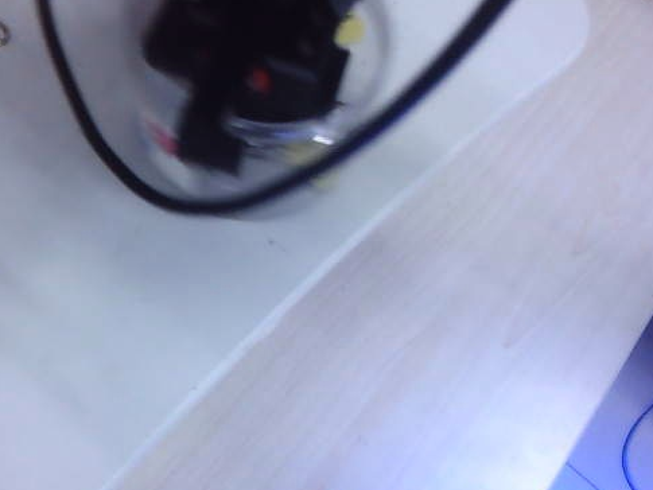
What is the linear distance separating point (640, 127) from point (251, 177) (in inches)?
11.42

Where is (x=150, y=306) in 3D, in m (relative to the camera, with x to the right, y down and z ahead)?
(-0.070, 0.024, 0.241)

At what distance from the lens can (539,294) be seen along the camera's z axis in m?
0.351

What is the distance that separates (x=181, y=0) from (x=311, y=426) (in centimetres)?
19.7

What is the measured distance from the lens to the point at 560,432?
319 millimetres

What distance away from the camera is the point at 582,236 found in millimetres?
375

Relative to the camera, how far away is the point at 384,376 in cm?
31.1

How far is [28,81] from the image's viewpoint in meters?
0.269

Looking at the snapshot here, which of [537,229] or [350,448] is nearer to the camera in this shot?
[350,448]

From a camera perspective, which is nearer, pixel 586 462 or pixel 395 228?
pixel 395 228

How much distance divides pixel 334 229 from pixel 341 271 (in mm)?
62

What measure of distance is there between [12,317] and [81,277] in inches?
1.12

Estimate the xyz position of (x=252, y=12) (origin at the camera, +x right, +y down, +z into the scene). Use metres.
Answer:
(-0.022, -0.068, 0.182)

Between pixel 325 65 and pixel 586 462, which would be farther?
pixel 586 462

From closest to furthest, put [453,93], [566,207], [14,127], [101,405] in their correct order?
[101,405] < [14,127] < [453,93] < [566,207]

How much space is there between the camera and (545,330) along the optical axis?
34.3 cm

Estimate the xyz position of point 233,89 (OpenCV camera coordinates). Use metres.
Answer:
(-0.028, -0.047, 0.188)

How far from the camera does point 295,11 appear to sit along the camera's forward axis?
18.3 centimetres

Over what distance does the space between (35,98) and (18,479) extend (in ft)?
0.519

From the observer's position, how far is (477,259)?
353 mm

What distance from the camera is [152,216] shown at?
0.257 meters

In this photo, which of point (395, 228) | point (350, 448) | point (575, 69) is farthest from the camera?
point (575, 69)

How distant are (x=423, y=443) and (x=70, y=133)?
0.718ft
